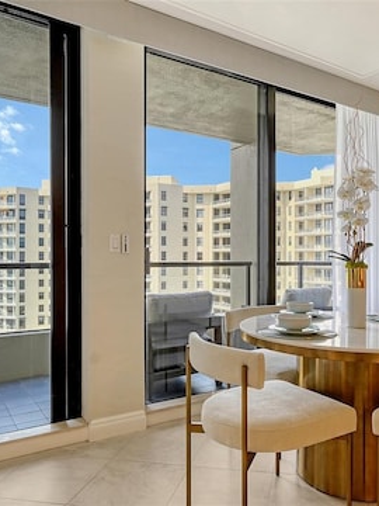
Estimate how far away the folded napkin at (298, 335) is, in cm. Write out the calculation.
Endpoints: (261, 332), (336, 333)
Actual size ≈ 32.9 cm
Apparent size = √((336 - 261)² + (333 - 332)²) = 75 px
Focal length ≈ 440 px
Distance from the camera = focal length × actual size / apparent size = 440 × 32.9 / 75 = 193.0 cm
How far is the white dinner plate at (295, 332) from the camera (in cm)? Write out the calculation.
Endpoints: (269, 328), (322, 331)
Actual size ≈ 23.9 cm
Apparent size = √((322 - 269)² + (331 - 328)²) = 53 px
Distance from the camera = focal length × actual size / apparent size = 440 × 23.9 / 53 = 198.4 cm
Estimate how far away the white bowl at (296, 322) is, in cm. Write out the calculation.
Endpoints: (276, 321), (311, 322)
Actual size ≈ 15.9 cm
Apparent size = √((311 - 276)² + (322 - 321)²) = 35 px
Distance from the camera = focal length × actual size / apparent size = 440 × 15.9 / 35 = 199.9 cm
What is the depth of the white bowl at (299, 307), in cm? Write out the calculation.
Endpoints: (285, 306), (313, 307)
Actual size ≈ 15.2 cm
Apparent size = √((313 - 285)² + (307 - 306)²) = 28 px
Distance from the camera = focal length × actual size / apparent size = 440 × 15.2 / 28 = 238.9 cm
